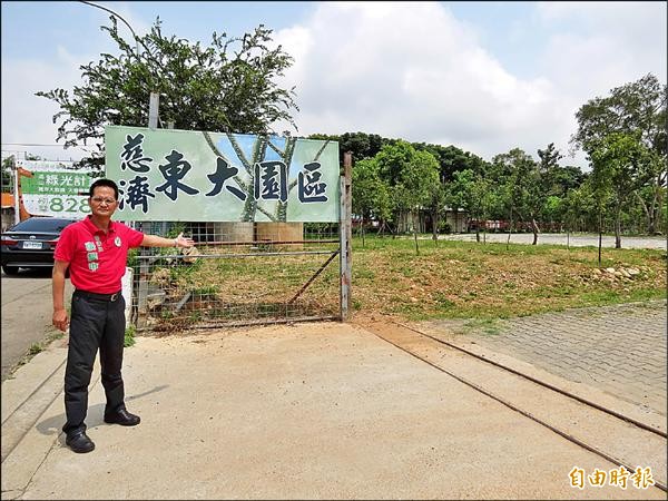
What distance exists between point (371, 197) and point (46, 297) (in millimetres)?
16488

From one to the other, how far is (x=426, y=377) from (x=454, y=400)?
477 mm

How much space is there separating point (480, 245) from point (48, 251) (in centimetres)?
1284

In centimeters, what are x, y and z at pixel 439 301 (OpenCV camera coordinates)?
(163, 78, 725)

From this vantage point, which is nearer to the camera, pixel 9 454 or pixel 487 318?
pixel 9 454

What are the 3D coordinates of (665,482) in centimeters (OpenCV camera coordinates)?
(160, 112, 226)

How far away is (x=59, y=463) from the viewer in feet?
8.14

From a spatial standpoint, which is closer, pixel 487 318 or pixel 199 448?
pixel 199 448

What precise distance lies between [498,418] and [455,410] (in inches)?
10.6

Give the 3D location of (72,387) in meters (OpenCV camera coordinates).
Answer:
(-1.52, 0.80, 2.73)

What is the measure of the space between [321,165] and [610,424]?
399 cm

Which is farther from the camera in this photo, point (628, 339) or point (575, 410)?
point (628, 339)

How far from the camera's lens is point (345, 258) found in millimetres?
5773

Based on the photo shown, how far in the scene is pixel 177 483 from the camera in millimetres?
2291

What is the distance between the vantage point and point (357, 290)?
7695 mm

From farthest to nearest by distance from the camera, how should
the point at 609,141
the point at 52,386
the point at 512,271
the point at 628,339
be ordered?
the point at 609,141
the point at 512,271
the point at 628,339
the point at 52,386

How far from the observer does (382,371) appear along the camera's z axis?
155 inches

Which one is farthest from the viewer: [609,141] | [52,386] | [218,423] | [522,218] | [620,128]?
[620,128]

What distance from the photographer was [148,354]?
14.6ft

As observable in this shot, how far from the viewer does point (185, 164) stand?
530cm

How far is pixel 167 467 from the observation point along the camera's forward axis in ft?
8.02

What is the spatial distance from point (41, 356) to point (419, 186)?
19.2 meters

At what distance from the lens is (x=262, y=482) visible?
229cm
